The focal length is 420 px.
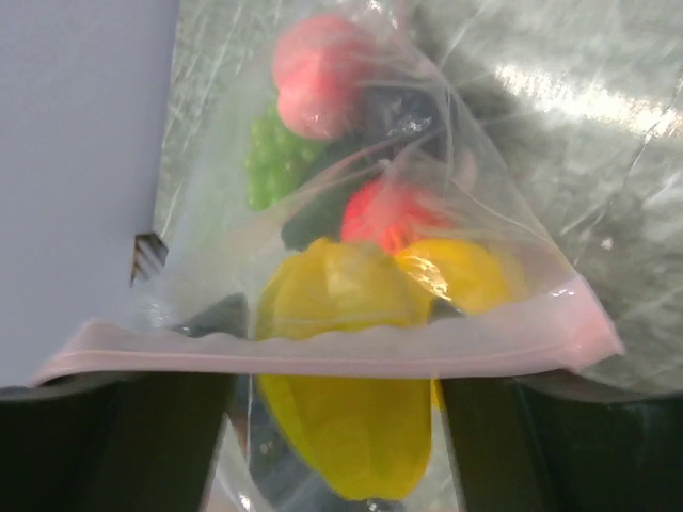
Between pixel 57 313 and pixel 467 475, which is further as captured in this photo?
pixel 57 313

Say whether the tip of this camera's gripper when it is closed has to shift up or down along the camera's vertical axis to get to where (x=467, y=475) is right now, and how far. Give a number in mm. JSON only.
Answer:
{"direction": "down", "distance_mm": 37}

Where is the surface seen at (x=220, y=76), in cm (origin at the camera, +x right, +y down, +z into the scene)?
(-13.7, -18.8, 44.1)

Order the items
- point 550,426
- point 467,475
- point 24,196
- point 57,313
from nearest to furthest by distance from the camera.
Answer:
point 550,426 → point 467,475 → point 24,196 → point 57,313

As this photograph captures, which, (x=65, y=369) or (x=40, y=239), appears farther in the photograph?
(x=40, y=239)

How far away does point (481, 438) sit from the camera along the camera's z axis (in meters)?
0.093

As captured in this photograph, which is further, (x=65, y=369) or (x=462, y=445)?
(x=462, y=445)

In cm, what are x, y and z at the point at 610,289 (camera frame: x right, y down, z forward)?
(13.6, 1.9, 21.6)

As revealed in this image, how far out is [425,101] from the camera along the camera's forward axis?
0.855ft

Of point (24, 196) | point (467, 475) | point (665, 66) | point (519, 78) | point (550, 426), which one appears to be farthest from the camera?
point (24, 196)

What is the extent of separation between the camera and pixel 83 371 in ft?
0.261

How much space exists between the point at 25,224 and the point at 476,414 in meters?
0.604

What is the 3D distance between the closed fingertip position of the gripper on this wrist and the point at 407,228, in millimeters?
81

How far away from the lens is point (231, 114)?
17.01 inches

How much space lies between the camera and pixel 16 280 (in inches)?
21.18

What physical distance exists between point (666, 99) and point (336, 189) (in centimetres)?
18.4

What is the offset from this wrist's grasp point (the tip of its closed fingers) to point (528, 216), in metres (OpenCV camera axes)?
(0.108, -0.040, 0.091)

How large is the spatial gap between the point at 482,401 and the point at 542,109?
19.2 cm

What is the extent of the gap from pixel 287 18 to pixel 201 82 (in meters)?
0.157

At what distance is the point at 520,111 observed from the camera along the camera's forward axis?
0.237 m

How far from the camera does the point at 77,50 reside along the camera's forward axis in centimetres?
46.7

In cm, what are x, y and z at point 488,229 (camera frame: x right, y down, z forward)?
(7.9, -1.4, 24.0)

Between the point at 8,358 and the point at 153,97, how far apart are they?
0.417 meters

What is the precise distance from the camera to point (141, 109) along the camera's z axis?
539 millimetres

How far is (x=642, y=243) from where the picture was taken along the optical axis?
0.204 meters

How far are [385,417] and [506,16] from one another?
0.752 feet

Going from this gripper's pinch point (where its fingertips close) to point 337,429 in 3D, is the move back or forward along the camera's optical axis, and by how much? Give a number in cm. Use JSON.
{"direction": "back", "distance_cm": 2.9}
